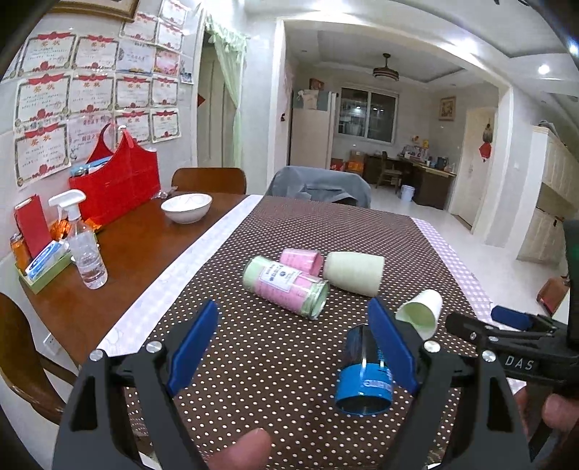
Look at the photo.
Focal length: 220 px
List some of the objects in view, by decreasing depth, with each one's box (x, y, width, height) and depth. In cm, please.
- red box: [330, 158, 15, 13], 465.8 cm
- brown wooden chair: [376, 151, 26, 41], 415.1 cm
- white trash bin: [400, 185, 15, 17], 354.9 cm
- brown wooden chair: [172, 167, 74, 28], 104.4 cm
- red felt basket: [69, 124, 91, 101], 68.7 cm
- white bowl: [161, 193, 51, 31], 68.5 cm
- pink cup: [280, 248, 44, 29], 40.8 cm
- pale green cup: [396, 289, 47, 52], 30.3 cm
- blue and black cup: [336, 324, 57, 91], 18.6 cm

